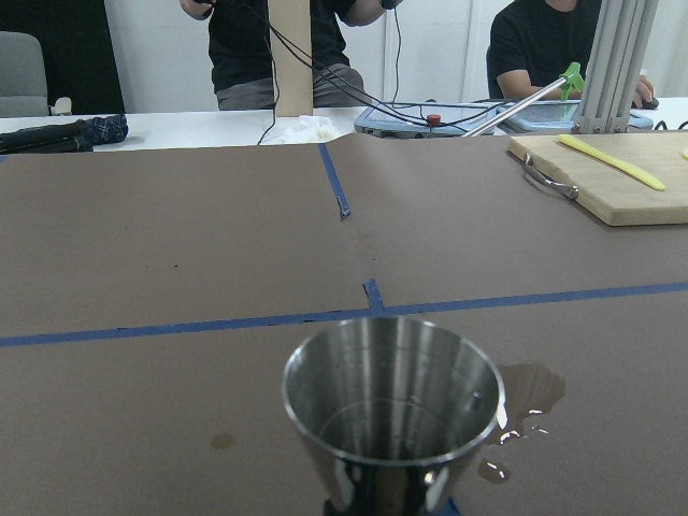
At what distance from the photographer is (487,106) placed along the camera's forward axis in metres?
1.17

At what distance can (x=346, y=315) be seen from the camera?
333mm

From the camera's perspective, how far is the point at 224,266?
390 mm

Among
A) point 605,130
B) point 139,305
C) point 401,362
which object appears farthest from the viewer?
point 605,130

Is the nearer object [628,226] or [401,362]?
[401,362]

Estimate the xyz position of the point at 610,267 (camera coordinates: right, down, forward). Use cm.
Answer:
(20.5, 0.5, 38.6)

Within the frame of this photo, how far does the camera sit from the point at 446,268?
0.39 m

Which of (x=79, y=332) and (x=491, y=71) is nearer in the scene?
(x=79, y=332)

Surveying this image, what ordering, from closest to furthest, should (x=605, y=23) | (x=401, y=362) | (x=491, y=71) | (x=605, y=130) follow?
(x=401, y=362) → (x=605, y=23) → (x=605, y=130) → (x=491, y=71)

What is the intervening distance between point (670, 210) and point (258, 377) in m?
0.39

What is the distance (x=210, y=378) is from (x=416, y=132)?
0.85m

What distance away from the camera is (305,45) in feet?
3.86

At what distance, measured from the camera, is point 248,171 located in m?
0.58

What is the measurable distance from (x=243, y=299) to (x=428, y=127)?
786 millimetres

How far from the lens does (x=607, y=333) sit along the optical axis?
31.4 cm

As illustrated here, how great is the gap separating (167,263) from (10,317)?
0.11m

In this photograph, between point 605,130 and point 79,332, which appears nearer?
point 79,332

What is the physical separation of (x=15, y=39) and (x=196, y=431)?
2.30 meters

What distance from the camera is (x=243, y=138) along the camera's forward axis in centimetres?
107.3

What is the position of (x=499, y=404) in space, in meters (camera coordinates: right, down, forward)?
(0.037, 0.034, 0.119)

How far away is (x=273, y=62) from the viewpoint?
118.4 centimetres

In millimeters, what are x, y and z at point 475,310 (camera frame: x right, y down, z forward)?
(88, 33, 337)

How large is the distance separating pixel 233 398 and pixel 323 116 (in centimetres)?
106.2
